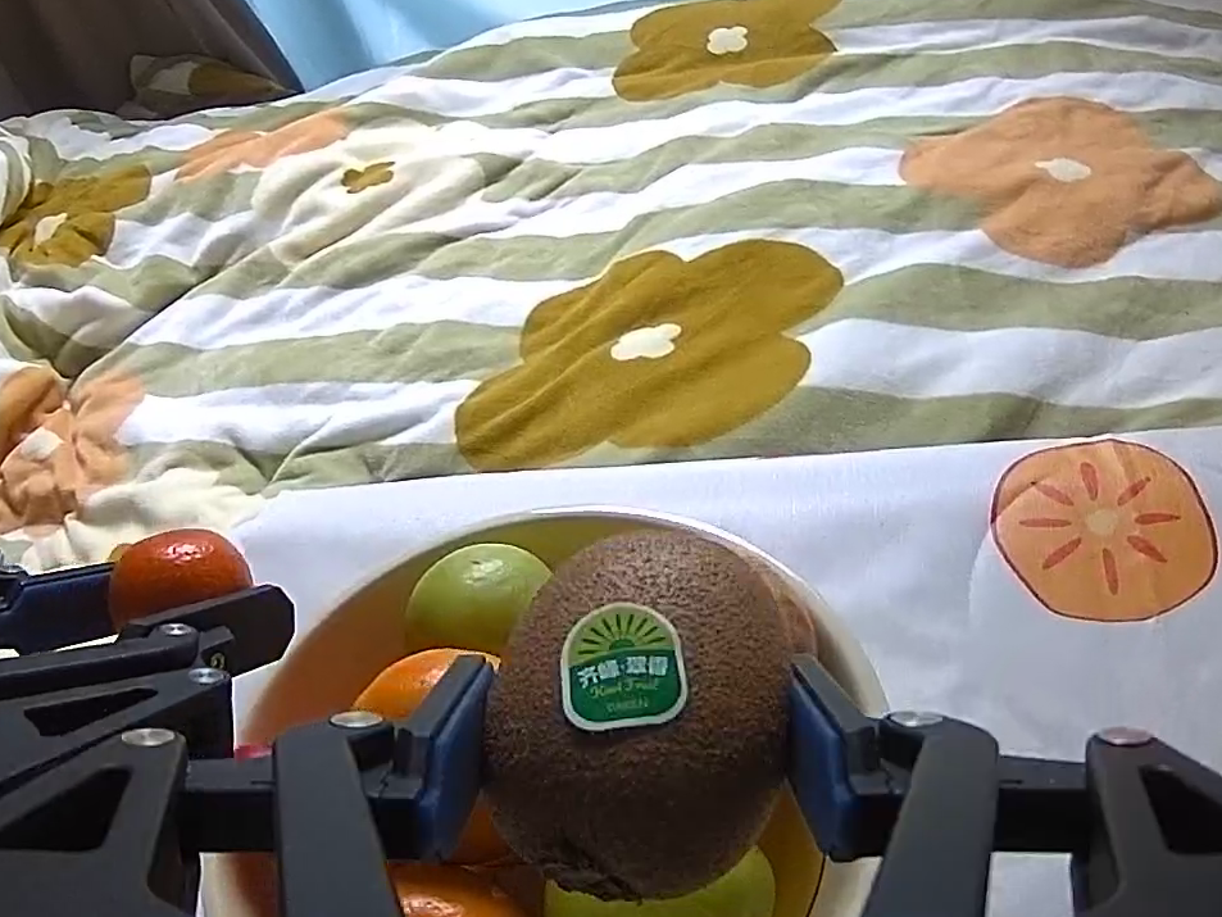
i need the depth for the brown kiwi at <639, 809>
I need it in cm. 11.6 centimetres
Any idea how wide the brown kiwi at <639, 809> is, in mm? 40 millimetres
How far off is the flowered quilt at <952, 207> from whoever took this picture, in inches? 29.6 inches
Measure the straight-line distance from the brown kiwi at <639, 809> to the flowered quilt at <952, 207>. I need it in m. 0.735 metres
